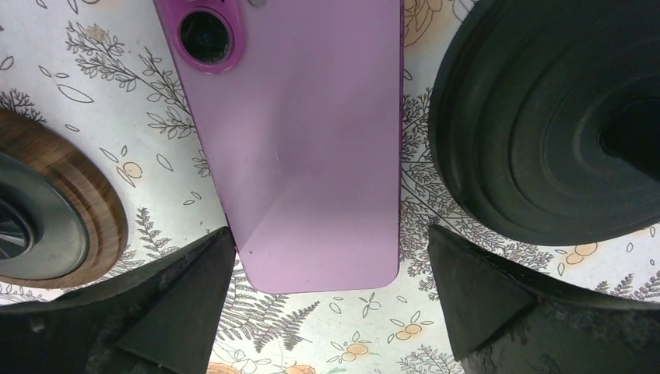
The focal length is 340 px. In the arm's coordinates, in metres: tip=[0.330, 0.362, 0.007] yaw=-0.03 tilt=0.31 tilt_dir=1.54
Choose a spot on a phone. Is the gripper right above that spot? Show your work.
Phone: at (289, 64)
Spot straight below the gripper: (331, 232)
Error right in the picture ≈ -0.012 m
Error up in the picture ≈ 0.073 m
Picture right, in the arm's axes = (cos(yaw), sin(yaw)) = (cos(-0.03), sin(-0.03)) = (1.000, -0.030)
Picture up, in the arm's axes = (-sin(yaw), cos(yaw)) = (0.030, 1.000)
Move = error right · picture right + error up · picture up = -0.012 · (1.000, -0.030) + 0.073 · (0.030, 1.000) = (-0.010, 0.073) m
Goal = tip + move = (0.330, 0.362) + (-0.010, 0.073) = (0.320, 0.435) m
Distance to move = √((-0.010)² + 0.073²) = 0.074 m
Lined up (within 0.02 m)? 0.074 ≥ 0.02, so no
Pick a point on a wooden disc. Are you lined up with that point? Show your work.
Wooden disc: at (30, 143)
Spot straight below the gripper: (331, 232)
Error right in the picture ≈ -0.108 m
Error up in the picture ≈ 0.047 m
Picture right, in the arm's axes = (cos(yaw), sin(yaw)) = (cos(-0.03), sin(-0.03)) = (1.000, -0.030)
Picture up, in the arm's axes = (-sin(yaw), cos(yaw)) = (0.030, 1.000)
Move = error right · picture right + error up · picture up = -0.108 · (1.000, -0.030) + 0.047 · (0.030, 1.000) = (-0.107, 0.050) m
Goal = tip + move = (0.330, 0.362) + (-0.107, 0.050) = (0.223, 0.412) m
Distance to move = √((-0.107)² + 0.050²) = 0.118 m
Lined up (within 0.02 m)? 0.118 ≥ 0.02, so no
